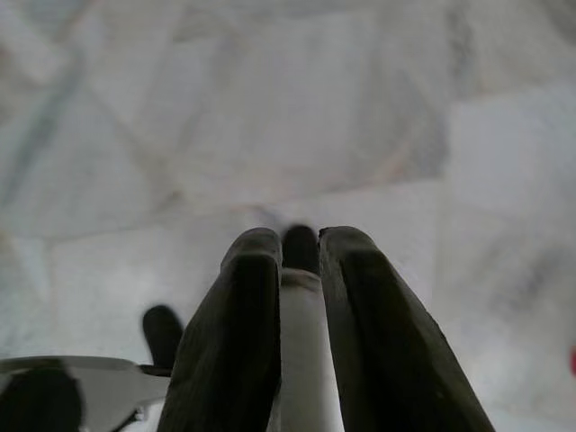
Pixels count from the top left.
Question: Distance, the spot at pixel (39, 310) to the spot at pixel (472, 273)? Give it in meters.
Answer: Close to 0.780 metres.

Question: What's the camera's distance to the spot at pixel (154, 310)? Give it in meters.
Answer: Its depth is about 0.660 metres.

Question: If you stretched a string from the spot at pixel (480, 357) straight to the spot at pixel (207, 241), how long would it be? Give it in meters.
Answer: That's roughly 0.502 metres.

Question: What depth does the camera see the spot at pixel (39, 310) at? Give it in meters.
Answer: The spot at pixel (39, 310) sits about 0.679 metres away.

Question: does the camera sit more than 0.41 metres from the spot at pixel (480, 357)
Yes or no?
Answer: yes

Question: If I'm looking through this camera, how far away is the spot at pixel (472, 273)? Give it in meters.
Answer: About 0.606 metres.

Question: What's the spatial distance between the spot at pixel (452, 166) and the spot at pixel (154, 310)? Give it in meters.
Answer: 0.582 metres

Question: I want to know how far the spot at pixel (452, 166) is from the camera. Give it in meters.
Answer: That's 0.615 metres.

